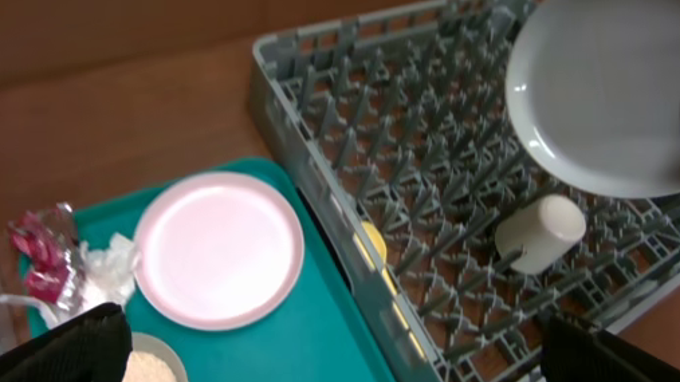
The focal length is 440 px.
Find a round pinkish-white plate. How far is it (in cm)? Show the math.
Location: (220, 244)
Opposite edges: (219, 172), (219, 330)
Size in pixels = 330 - 172 = 158 px
Actual size: about 18.5 cm
Distance from the camera = focal length * actual size / size in pixels = 440 * 18.5 / 158 = 51.5 cm
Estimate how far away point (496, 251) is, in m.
0.556
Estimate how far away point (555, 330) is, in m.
0.091
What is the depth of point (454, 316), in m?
0.496
